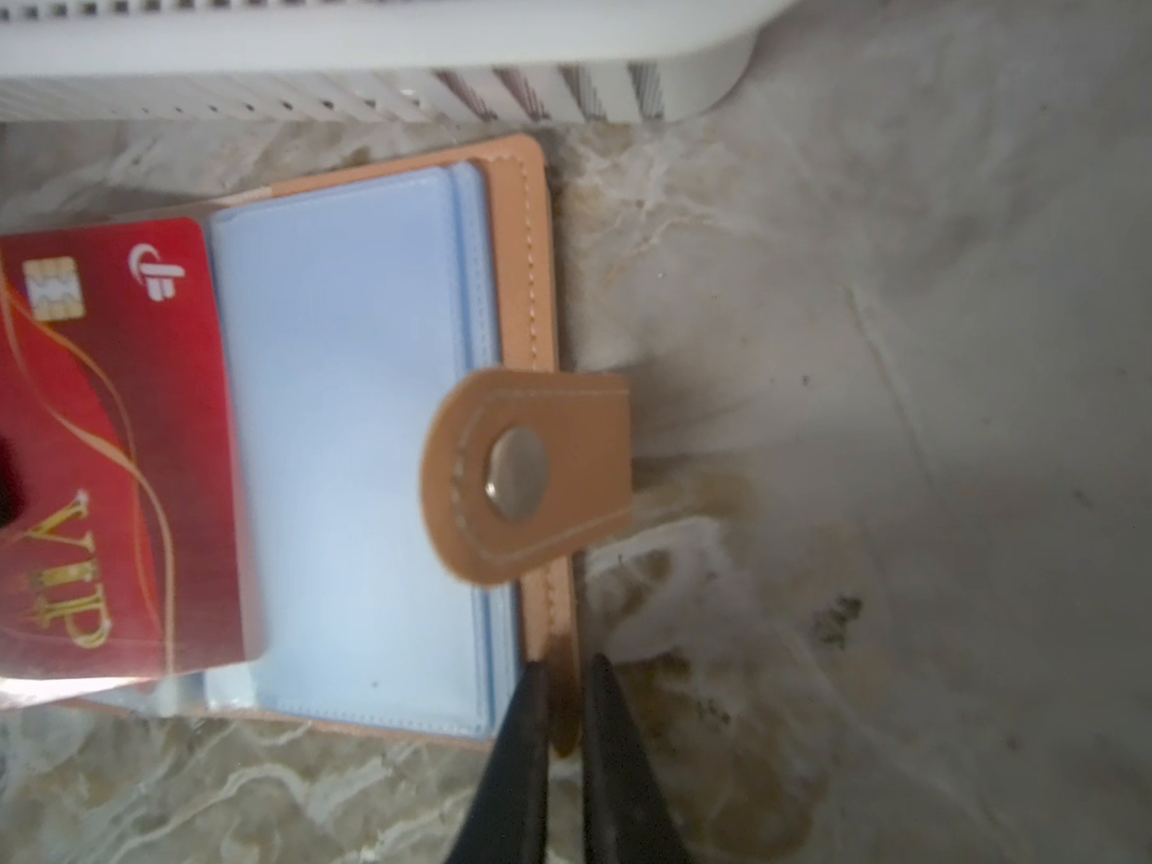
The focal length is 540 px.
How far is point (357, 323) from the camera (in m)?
0.10
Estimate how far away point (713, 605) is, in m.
0.09
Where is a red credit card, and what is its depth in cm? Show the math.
Position in the image: (54, 333)
Edge pixels: (39, 233), (97, 677)
Size in pixels = √((97 − 39)² + (677 − 233)²) = 448 px
Actual size ≈ 8.5 cm
Distance = focal length × actual size / size in pixels = 540 × 8.5 / 448 = 10.2 cm
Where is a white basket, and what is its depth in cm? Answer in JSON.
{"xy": [96, 1], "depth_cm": 12.5}
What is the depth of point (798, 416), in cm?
8.8
